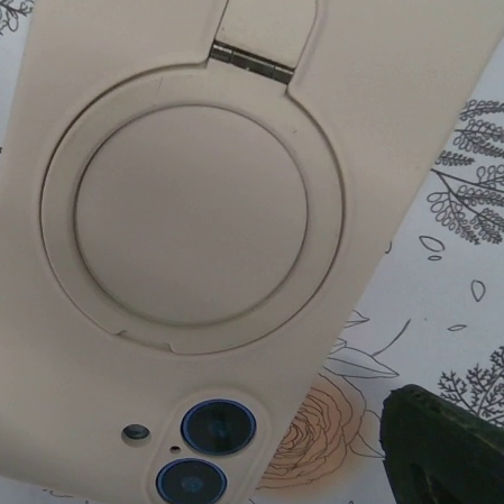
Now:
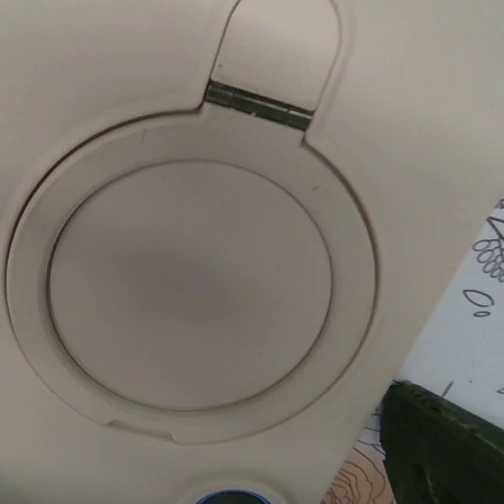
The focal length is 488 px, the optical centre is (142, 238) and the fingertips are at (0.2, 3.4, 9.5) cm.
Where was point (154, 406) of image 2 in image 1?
[157, 319]
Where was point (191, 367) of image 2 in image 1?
[190, 284]
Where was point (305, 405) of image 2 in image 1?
[283, 325]
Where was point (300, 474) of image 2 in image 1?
[276, 387]
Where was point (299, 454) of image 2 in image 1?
[276, 368]
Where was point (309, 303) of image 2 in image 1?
[288, 231]
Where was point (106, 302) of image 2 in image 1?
[122, 224]
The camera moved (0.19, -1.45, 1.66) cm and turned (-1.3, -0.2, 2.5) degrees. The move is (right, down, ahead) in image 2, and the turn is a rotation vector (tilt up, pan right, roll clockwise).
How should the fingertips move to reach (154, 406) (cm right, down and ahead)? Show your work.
Same point in image 1: (157, 319)
Lens distortion: small
Corrected for the turn = (157, 319) rotated by (1.3, 0.2, -2.5) degrees = (162, 307)
Parallax in y = 307 - 406 = -99 px
Pixels from centre = 307 - 238 = 69 px
Depth = (focal length · move down - pixels from centre · move ahead) / parallax = (488 · (-1.45) - 69 · 1.66) / (-99) = (-707.6 - 114.54) / (-99) = -822.14 / (-99) = 8.3 cm
Right of the camera = (x - centre x) · depth / focal length = (154 - 142) · 8.3 / 488 = 0.2 cm
Down from the camera = (y - centre y) · depth / focal length = (406 - 238) · 8.3 / 488 = 2.9 cm
Offset = (right, down, depth) - fingertips = (0.2, 2.9, 8.3) - (0.2, 3.4, 9.5) = (0.0, -0.5, -1.2) cm
Between the fingers? maybe
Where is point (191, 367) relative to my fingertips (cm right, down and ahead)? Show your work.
Same point in image 1: (190, 284)
Lens distortion: small
Corrected for the turn = (190, 284) rotated by (1.3, 0.2, -2.5) degrees = (193, 271)
Parallax in y = 271 - 367 = -96 px
Pixels from centre = 271 - 238 = 33 px
Depth = (focal length · move down - pixels from centre · move ahead) / parallax = (488 · (-1.45) - 33 · 1.66) / (-96) = (-707.6 - 54.78) / (-96) = -762.38 / (-96) = 7.9 cm
Right of the camera = (x - centre x) · depth / focal length = (191 - 142) · 7.9 / 488 = 0.8 cm
Down from the camera = (y - centre y) · depth / focal length = (367 - 238) · 7.9 / 488 = 2.1 cm
Offset = (right, down, depth) - fingertips = (0.8, 2.1, 7.9) - (0.2, 3.4, 9.5) = (0.6, -1.3, -1.6) cm
Between the fingers? no
